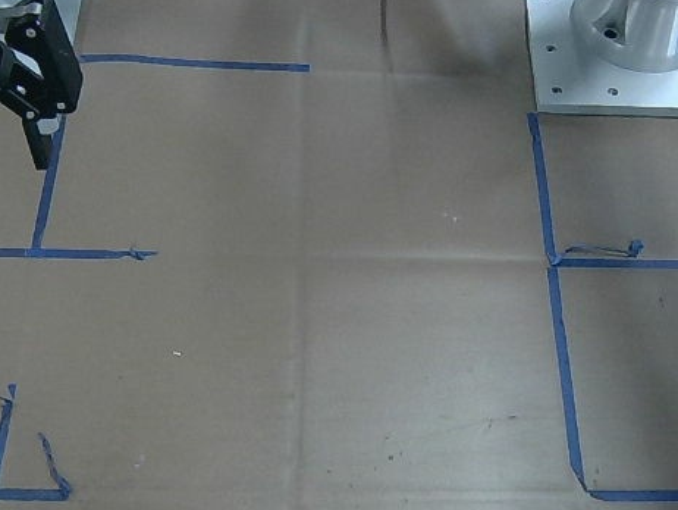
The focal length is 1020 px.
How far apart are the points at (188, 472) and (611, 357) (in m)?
0.39
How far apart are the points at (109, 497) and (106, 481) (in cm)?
1.6
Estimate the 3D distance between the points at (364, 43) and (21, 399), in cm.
52.7
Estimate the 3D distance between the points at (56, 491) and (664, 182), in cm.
65.5
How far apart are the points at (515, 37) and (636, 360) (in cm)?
40.8
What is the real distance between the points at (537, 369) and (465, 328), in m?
0.07
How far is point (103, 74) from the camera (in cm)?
107.4
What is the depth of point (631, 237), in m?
1.00
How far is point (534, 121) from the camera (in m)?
1.08
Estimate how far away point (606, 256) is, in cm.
99.0
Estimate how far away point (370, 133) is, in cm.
105.4
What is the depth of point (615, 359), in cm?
93.6
